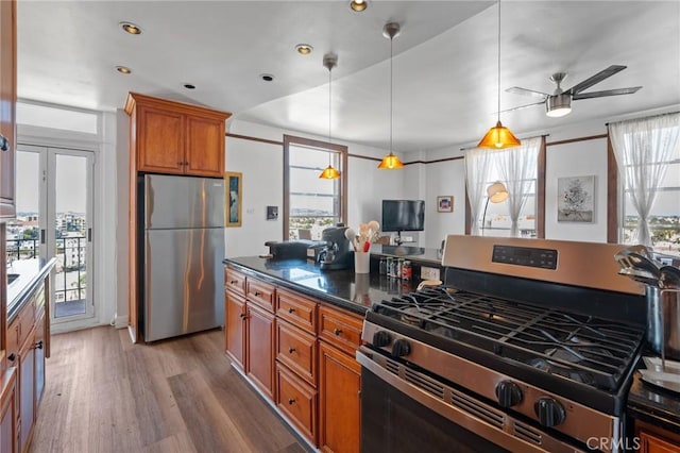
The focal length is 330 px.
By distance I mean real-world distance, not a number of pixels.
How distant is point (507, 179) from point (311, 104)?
379 cm

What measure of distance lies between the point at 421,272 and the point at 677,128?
15.4ft

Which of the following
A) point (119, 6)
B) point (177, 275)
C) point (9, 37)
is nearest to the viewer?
point (9, 37)

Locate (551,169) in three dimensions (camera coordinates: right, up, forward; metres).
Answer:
(3.45, 0.93, 5.37)

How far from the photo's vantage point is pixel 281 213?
5.29 m

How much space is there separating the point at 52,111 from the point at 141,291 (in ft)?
7.56

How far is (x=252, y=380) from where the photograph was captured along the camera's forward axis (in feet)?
7.88

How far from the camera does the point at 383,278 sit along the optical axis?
2.09 metres

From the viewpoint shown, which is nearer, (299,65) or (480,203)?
(299,65)

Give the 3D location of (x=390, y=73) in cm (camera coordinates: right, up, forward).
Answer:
(50, 151, 325)

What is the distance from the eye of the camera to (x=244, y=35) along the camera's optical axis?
88.4 inches

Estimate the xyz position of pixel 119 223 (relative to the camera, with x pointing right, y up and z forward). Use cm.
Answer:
(-259, 3, 387)

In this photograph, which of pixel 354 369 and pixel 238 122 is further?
pixel 238 122

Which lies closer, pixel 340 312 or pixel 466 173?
pixel 340 312

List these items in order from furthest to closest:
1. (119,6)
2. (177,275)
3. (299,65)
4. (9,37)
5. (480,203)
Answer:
(480,203) → (177,275) → (299,65) → (119,6) → (9,37)

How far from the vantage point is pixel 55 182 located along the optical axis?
146 inches

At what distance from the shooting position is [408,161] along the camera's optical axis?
736 cm

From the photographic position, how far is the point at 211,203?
373cm

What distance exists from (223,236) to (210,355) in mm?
1313

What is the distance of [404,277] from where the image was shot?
2021 mm

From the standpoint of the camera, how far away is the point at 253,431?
204cm

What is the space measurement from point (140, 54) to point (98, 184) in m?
2.13

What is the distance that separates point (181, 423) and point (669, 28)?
443cm
